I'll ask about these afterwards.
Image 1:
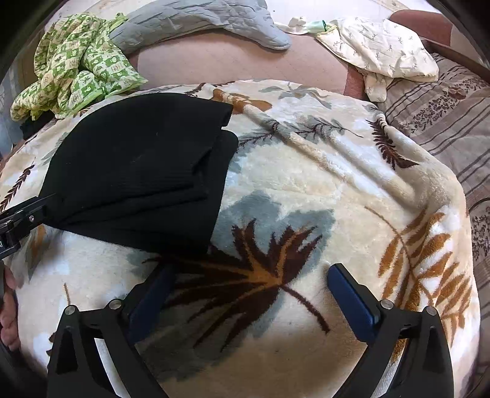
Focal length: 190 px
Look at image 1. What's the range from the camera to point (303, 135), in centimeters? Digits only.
21.9
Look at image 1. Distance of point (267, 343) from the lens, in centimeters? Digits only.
8.3
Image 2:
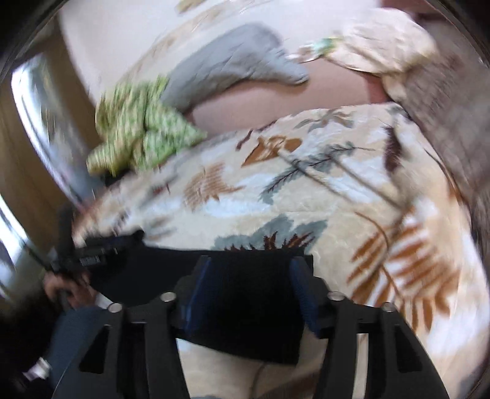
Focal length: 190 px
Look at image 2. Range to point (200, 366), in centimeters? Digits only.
13.8
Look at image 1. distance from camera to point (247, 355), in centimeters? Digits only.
7.9
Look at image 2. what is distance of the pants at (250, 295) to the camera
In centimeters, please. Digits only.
17.5
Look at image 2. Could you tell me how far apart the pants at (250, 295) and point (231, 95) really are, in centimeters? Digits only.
61.9
